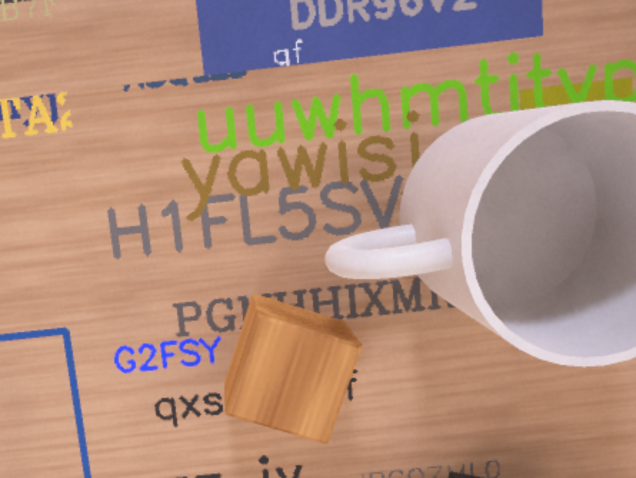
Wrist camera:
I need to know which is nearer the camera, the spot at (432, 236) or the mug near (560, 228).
The spot at (432, 236)

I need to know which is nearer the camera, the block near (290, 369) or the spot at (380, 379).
The block near (290, 369)

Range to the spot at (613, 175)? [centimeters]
~28.9 centimetres

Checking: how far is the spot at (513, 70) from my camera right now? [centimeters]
~30.1 centimetres

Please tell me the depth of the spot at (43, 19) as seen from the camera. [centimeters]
~27.3 centimetres

